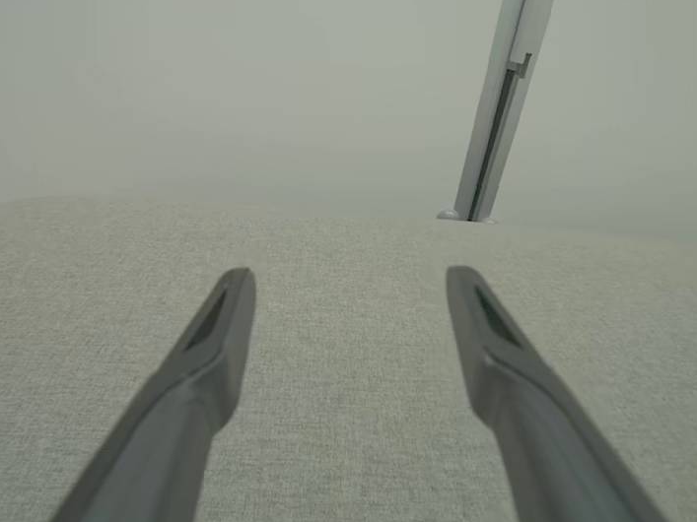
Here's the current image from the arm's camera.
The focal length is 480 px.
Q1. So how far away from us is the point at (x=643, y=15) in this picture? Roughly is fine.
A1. 26 inches, roughly.

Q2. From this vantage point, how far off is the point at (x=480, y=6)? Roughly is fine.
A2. It's 26 inches away.

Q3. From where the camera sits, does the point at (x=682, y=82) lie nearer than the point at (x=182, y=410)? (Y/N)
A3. N

